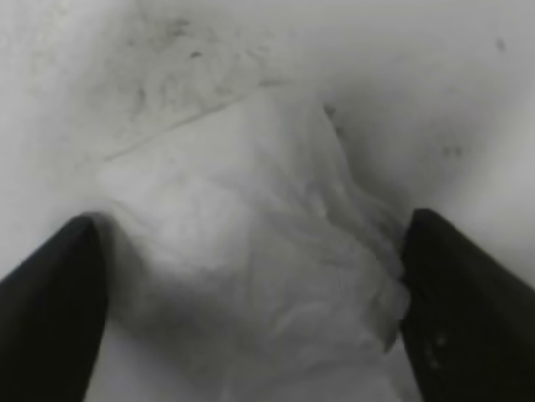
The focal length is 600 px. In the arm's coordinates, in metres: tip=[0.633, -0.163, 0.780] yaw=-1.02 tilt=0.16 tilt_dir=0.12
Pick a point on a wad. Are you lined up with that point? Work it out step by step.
Wad: pixel (259, 259)
Going straight down, the gripper lands at: (254, 266)
Error right in the image ≈ -0.001 m
Error up in the image ≈ 0.011 m
Image right, in the arm's axes = (cos(yaw), sin(yaw)) = (cos(-1.02), sin(-1.02)) = (0.523, -0.852)
Image up, in the arm's axes = (-sin(yaw), cos(yaw)) = (0.852, 0.523)
Move = error right × image right + error up × image up = -0.001 × (0.523, -0.852) + 0.011 × (0.852, 0.523) = (0.009, 0.007) m
New position = tip + move = (0.633, -0.163) + (0.009, 0.007) = (0.642, -0.156) m
Distance to move = √(0.009² + 0.007²) = 0.011 m
Lined up (within 0.02 m)? 0.011 < 0.02, so yes
